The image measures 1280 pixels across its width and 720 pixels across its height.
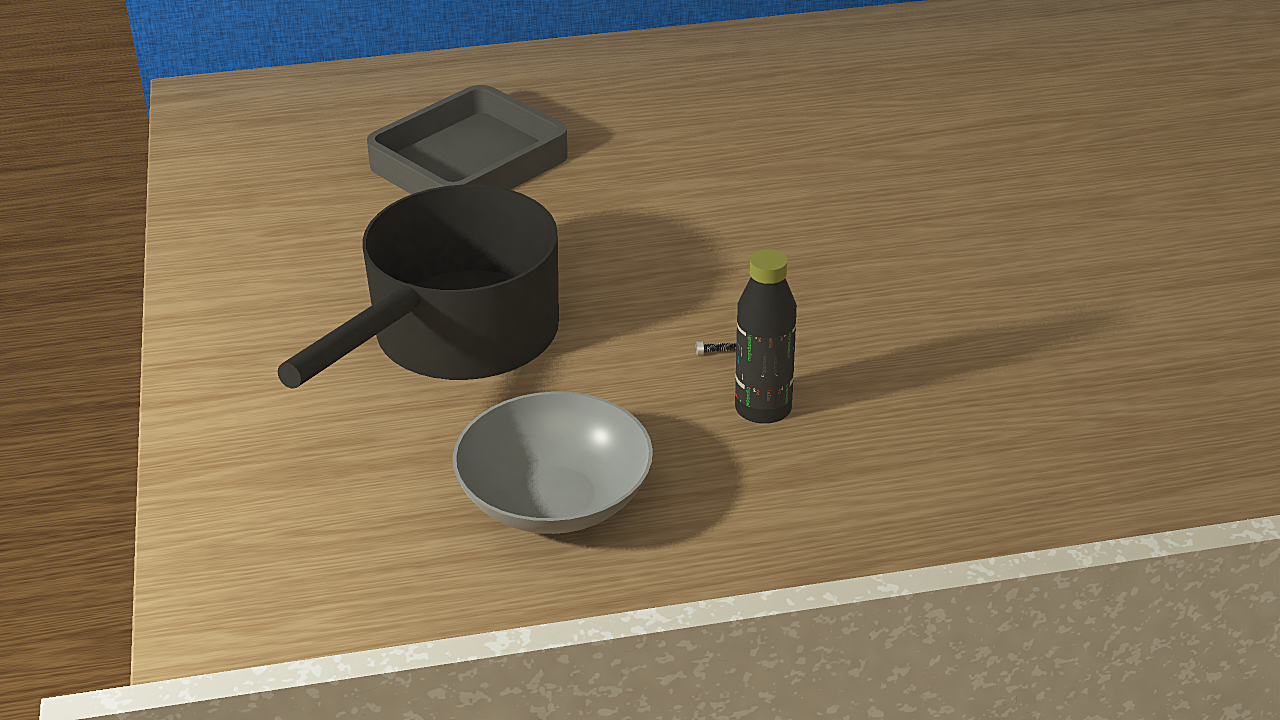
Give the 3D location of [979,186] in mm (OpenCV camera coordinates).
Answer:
(339, -173, 1835)

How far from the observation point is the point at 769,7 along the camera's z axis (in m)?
2.130

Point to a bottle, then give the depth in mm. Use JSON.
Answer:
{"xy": [765, 341], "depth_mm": 1490}

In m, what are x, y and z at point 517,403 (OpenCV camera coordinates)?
(-0.100, 0.036, 1.500)

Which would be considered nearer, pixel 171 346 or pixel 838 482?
pixel 838 482

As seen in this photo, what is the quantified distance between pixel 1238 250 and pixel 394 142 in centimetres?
84.1

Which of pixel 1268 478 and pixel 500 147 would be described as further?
pixel 500 147

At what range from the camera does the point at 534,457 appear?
150.1cm

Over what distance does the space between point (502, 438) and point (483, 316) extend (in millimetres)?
119

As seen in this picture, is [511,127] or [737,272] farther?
[511,127]

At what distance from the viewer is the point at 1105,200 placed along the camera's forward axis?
71.34 inches

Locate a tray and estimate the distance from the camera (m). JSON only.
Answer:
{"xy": [468, 143], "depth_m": 1.908}

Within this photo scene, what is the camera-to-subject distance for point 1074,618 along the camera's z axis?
3.756 ft

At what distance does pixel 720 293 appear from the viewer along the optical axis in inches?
66.67

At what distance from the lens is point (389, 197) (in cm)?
183.2

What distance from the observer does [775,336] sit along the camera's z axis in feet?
4.882

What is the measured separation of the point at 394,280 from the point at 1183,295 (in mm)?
717

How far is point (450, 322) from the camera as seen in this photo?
5.103ft

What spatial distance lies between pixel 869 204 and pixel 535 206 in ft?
1.184
